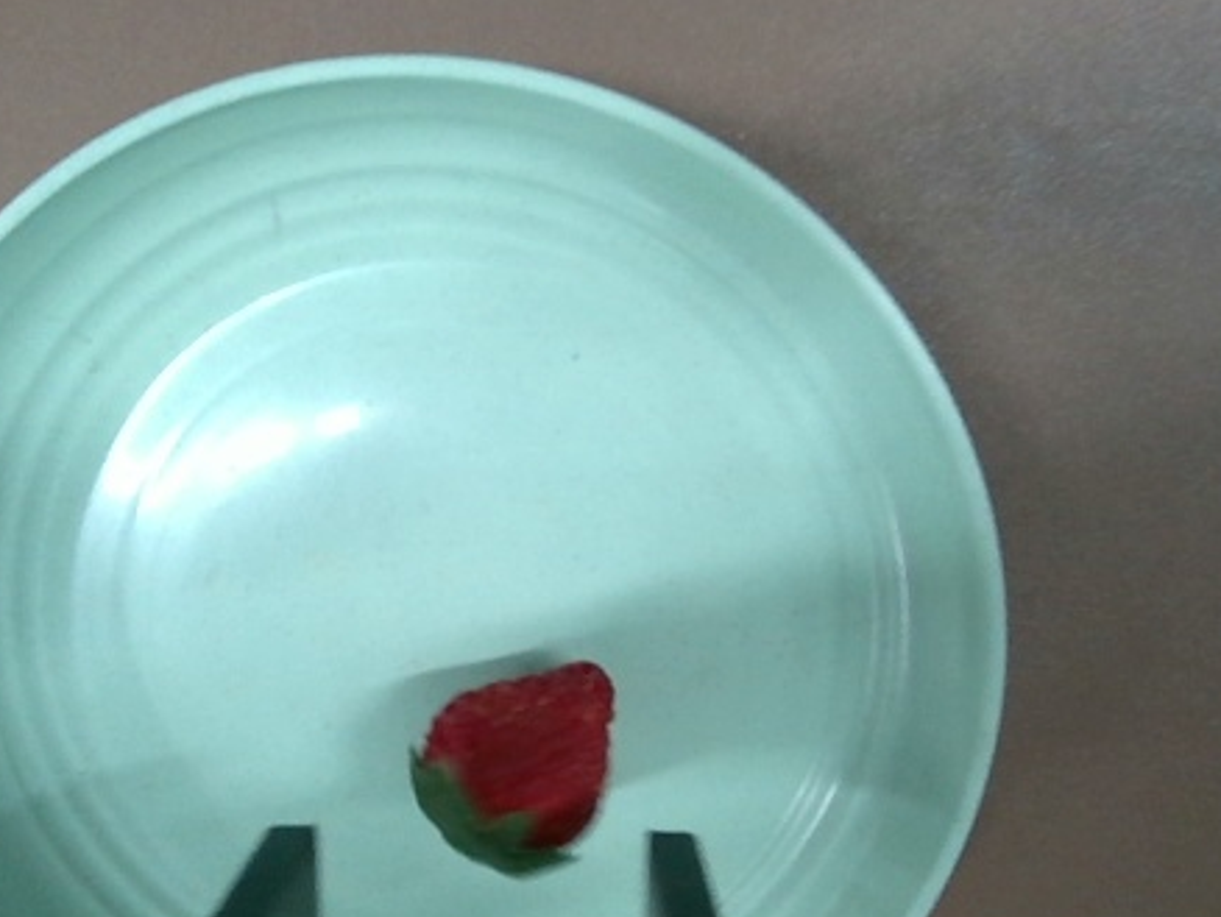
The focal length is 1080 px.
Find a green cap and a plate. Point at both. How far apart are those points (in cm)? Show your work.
Green cap: at (466, 815), depth ≈ 17.1 cm
Plate: at (9, 344), depth ≈ 18.4 cm
Difference in the image plane ≈ 11.0 cm
Depth difference = 18.4 - 17.1 = 1.3 cm
Straight-line distance = √(difference in the image plane² + depth difference²) = √(11.0² + 1.3²) = 11.1 cm
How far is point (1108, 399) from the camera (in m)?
0.196
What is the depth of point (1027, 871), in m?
0.214
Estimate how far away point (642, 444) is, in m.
0.196
